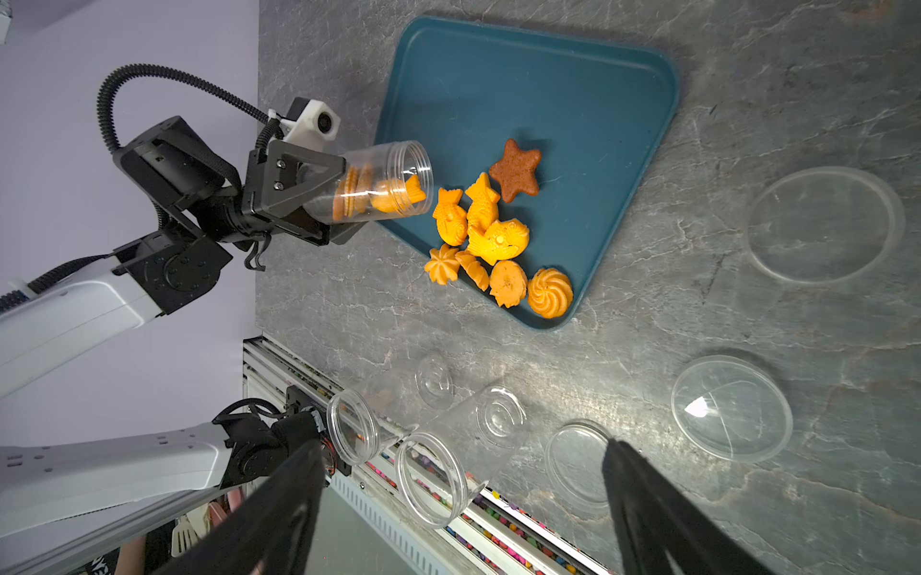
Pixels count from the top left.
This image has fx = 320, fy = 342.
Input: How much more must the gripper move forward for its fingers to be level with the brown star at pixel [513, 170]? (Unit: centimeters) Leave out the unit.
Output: 24
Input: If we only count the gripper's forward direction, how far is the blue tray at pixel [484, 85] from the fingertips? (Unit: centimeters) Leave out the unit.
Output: 31
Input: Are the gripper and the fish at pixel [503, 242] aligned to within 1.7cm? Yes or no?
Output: No.
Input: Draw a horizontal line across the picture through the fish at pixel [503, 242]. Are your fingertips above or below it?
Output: Below.
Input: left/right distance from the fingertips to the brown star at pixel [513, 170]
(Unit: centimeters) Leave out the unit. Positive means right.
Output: +4
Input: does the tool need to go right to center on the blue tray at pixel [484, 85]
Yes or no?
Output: Yes.
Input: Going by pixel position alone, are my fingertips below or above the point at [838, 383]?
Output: Below.
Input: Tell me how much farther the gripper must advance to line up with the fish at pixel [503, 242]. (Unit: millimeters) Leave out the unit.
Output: 216
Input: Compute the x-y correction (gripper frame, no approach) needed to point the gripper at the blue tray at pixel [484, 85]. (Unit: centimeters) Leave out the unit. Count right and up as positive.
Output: [+2, +11]
